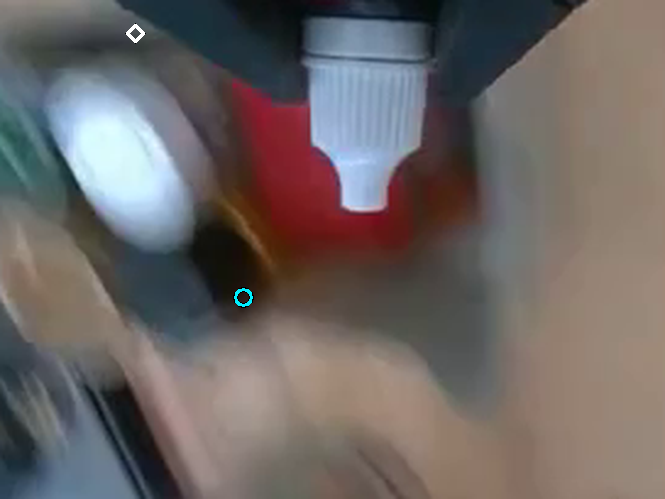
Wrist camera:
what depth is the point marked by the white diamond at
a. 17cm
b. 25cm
b
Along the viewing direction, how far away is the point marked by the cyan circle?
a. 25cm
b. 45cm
a
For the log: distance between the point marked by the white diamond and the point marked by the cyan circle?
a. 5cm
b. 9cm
b
